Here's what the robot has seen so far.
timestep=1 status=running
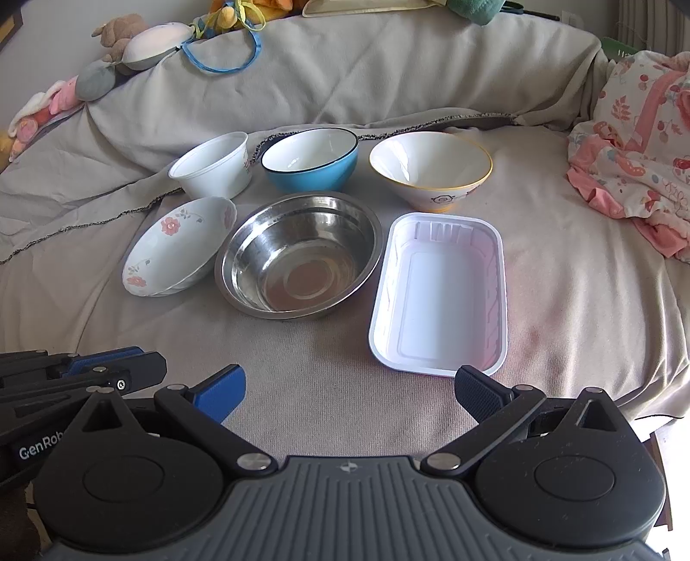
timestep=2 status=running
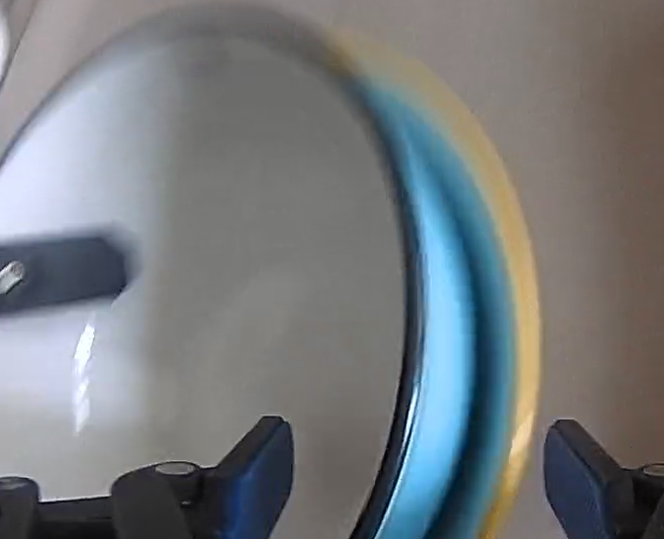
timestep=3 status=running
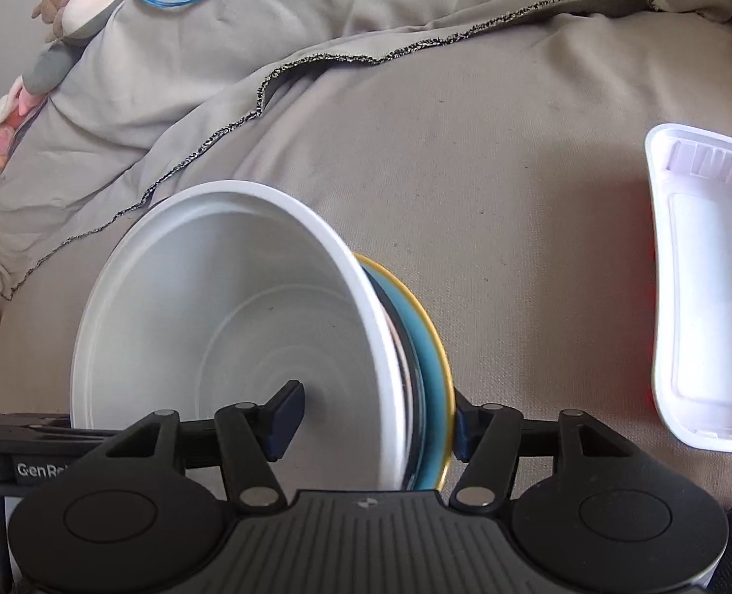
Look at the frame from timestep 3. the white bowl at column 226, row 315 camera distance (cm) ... 16
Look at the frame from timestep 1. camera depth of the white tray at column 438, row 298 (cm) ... 32
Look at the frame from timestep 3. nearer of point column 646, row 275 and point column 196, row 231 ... point column 196, row 231
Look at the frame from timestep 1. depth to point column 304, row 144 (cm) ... 46
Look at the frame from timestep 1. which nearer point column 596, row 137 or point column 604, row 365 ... point column 604, row 365
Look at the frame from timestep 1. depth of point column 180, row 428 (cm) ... 7
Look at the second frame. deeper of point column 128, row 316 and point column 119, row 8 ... point column 119, row 8
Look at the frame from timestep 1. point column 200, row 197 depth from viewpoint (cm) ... 47
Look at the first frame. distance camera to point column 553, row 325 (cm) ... 28
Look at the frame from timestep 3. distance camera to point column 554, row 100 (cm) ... 23
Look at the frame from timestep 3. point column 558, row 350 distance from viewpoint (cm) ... 16
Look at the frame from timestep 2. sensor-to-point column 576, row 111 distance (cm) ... 20
